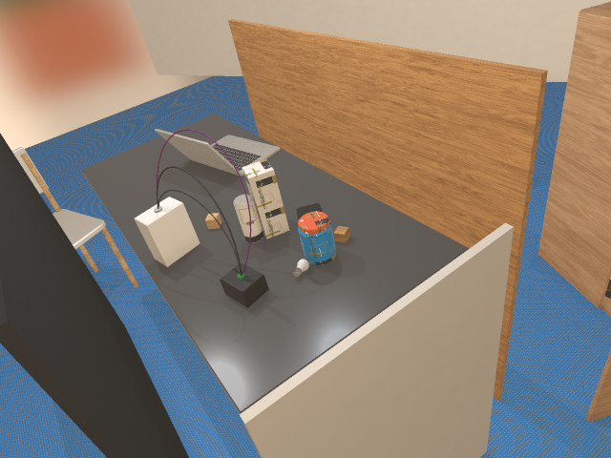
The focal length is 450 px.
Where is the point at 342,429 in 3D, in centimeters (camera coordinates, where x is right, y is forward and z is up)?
(7.3, 87.9, -39.6)

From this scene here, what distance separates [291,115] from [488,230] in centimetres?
99.6

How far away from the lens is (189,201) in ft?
4.895

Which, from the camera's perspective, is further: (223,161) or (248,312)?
(223,161)

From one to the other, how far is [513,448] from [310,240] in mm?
1087

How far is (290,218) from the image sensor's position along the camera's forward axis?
1304mm

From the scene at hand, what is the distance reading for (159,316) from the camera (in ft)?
7.663

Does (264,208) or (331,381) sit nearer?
(331,381)

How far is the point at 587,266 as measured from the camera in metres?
1.865

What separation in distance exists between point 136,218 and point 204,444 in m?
1.022

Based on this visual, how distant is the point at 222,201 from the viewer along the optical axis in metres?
1.452

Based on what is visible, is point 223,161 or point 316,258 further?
point 223,161

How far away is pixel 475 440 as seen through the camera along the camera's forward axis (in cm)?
139.7

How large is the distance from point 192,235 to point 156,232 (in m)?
0.116

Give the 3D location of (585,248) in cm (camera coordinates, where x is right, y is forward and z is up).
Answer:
(115.9, 184.4, -8.1)

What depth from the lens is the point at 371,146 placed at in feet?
5.046

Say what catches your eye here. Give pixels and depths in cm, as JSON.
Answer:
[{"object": "box", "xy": [266, 197], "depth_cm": 117.7}, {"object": "laptop", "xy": [232, 146], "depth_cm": 174.8}, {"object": "jar", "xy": [317, 238], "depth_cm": 106.1}, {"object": "can", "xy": [244, 218], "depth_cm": 119.0}]

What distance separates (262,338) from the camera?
96.8cm
